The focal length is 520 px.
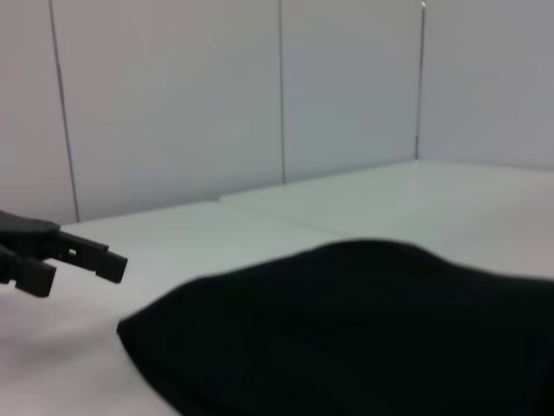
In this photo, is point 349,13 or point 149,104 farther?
point 349,13

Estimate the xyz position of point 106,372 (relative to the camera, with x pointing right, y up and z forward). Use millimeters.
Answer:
(-117, -108, 352)

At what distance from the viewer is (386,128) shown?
1186 millimetres

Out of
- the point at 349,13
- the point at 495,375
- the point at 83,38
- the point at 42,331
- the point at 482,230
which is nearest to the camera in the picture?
the point at 495,375

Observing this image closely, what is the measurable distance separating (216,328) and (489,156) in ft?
2.932

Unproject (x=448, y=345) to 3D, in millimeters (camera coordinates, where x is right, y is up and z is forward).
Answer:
(113, -93, 360)

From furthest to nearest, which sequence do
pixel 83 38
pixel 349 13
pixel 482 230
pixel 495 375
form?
pixel 349 13 > pixel 83 38 > pixel 482 230 > pixel 495 375

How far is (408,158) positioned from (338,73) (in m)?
0.295

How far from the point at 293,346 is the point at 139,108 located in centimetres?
59.5

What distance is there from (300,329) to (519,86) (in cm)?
86.4

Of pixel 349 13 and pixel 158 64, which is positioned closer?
pixel 158 64

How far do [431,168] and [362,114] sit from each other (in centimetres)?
19.2

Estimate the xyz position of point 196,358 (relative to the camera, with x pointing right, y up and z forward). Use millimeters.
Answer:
(-59, -103, 363)

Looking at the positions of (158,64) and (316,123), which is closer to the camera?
(158,64)

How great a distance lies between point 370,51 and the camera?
1.115 meters

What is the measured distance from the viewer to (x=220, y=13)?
2.958ft

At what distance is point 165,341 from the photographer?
38.7cm

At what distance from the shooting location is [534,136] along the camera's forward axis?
1048 millimetres

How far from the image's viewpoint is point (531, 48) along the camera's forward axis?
102.1 cm

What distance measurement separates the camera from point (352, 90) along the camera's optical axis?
1106mm

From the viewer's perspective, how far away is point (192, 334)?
15.65 inches

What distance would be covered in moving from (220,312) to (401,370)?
6.41 inches

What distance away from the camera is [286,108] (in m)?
1.018
